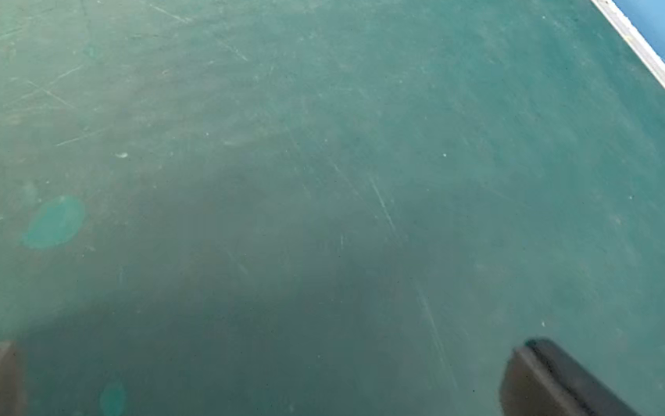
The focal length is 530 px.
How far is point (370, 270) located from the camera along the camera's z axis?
0.189 meters

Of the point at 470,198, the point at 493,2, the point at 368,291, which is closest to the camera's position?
the point at 368,291

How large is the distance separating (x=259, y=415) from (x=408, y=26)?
159 millimetres

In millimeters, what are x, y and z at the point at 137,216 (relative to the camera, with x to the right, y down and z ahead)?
(-68, 2, 180)

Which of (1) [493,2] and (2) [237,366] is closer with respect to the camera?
(2) [237,366]

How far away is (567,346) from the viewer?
19.4 cm

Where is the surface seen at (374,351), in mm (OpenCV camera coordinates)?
(11, 39, 180)

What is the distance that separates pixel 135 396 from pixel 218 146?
81 mm

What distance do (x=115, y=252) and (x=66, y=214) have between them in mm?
22

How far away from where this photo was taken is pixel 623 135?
233mm

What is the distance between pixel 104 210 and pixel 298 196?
6.9 cm

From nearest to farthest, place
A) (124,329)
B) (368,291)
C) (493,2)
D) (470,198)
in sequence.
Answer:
(124,329) → (368,291) → (470,198) → (493,2)

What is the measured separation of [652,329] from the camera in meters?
0.202

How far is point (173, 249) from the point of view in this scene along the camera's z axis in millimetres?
178

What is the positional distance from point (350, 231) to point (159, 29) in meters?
0.112

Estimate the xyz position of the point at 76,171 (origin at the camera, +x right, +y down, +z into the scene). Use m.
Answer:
(-0.093, -0.012, 0.181)

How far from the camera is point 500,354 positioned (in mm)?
188

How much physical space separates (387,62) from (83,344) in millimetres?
153

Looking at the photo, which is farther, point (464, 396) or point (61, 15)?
point (61, 15)

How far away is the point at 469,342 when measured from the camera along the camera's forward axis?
0.188m

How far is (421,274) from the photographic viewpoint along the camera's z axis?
19.3cm

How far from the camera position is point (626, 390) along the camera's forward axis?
0.192 meters

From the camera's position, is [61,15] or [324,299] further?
[61,15]
